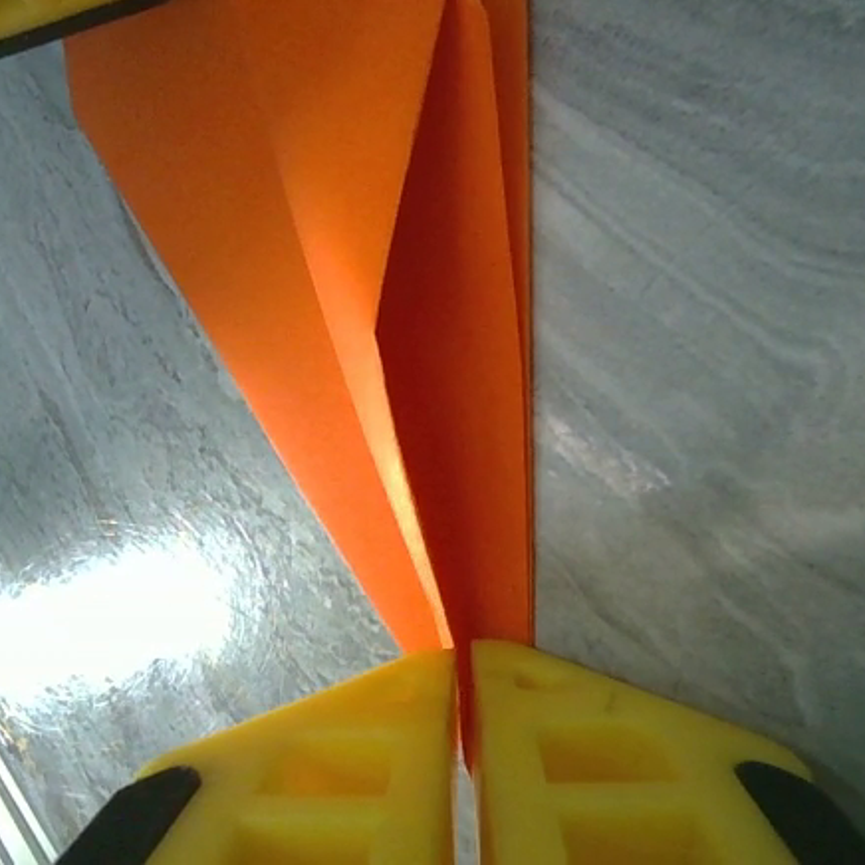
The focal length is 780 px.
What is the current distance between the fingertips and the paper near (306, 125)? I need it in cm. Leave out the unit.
7.2
